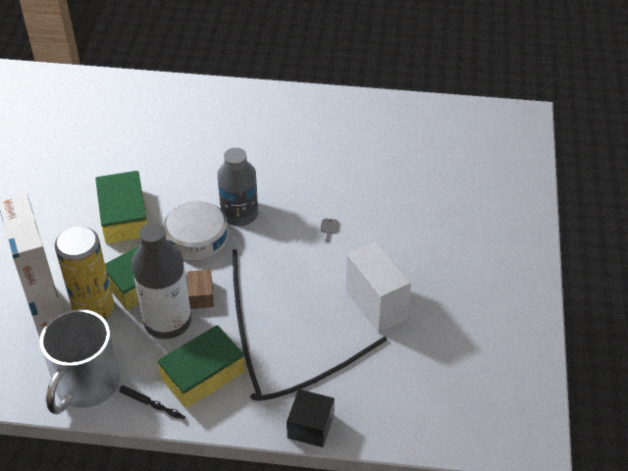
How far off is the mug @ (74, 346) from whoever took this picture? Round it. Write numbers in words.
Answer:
Four feet
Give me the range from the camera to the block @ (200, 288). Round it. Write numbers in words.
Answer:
Four feet
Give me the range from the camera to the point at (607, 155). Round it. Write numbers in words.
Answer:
Eight feet
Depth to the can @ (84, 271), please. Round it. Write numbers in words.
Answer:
Four feet
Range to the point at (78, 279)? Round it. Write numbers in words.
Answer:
Four feet
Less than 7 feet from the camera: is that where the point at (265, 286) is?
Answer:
Yes
